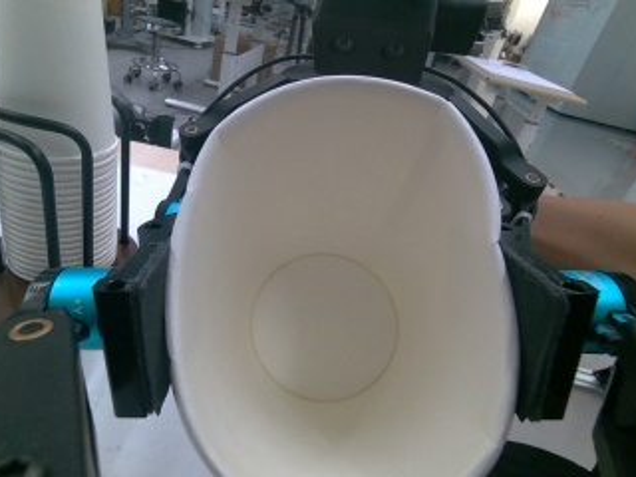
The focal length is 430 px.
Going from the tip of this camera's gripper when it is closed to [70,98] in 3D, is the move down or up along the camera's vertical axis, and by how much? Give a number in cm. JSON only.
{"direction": "up", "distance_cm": 8.8}

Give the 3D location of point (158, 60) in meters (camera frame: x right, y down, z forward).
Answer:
(-1.217, -1.352, 3.179)

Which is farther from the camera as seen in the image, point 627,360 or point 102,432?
point 102,432

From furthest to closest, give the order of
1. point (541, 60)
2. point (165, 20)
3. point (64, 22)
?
point (541, 60) → point (165, 20) → point (64, 22)

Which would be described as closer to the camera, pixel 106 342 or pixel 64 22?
pixel 106 342

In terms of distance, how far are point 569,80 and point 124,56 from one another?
3.811 metres

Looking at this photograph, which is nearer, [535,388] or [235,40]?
[535,388]

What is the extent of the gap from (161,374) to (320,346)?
6.6cm

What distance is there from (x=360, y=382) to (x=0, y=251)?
0.913 feet

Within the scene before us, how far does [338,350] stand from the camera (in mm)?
134

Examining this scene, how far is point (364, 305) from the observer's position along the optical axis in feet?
0.433

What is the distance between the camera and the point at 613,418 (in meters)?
0.068

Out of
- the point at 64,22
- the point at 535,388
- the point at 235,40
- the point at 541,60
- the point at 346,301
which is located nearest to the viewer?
the point at 535,388

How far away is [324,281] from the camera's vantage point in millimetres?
132

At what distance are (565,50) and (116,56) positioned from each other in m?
3.857

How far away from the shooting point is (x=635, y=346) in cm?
6.5

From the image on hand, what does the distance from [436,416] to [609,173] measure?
3.915 metres

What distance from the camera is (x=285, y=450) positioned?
0.087 meters

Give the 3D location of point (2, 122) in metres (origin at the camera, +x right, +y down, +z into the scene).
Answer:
(-0.180, -0.067, 0.231)

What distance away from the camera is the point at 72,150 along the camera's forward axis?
0.812ft

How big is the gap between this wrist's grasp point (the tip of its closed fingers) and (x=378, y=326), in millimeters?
32

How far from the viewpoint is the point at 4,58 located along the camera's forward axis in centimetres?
22.2

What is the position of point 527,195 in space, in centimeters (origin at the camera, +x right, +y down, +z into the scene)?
(6.9, -1.4, 14.8)

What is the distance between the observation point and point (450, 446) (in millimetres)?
82

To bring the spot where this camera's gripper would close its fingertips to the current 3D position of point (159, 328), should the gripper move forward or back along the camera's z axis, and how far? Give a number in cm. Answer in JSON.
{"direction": "back", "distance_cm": 3.8}

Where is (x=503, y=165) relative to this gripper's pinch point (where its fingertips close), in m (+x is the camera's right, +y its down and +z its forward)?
(0.063, -0.032, 0.039)

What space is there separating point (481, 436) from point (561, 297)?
28mm
